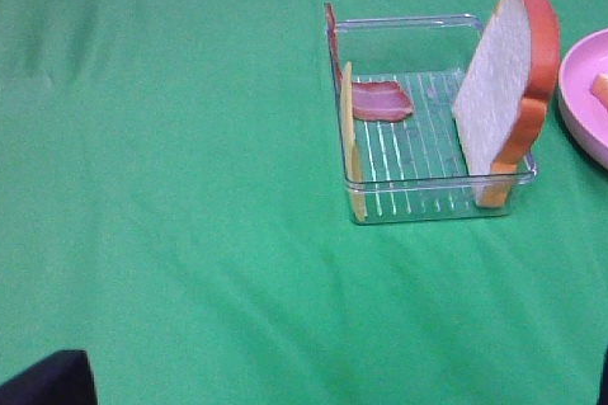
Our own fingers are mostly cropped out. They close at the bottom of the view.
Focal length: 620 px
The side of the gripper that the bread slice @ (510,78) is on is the right.
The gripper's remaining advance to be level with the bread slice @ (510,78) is 12.5 in.
